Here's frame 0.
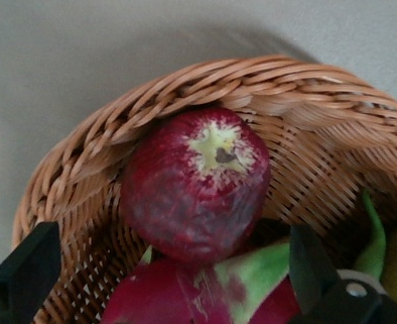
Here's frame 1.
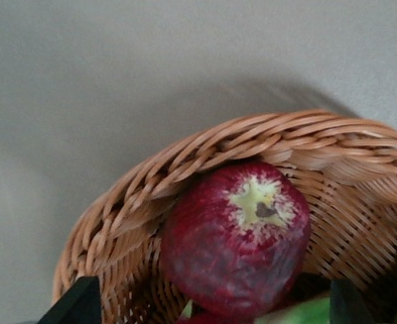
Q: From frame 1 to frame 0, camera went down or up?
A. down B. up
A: A
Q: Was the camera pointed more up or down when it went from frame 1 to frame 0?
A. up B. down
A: B
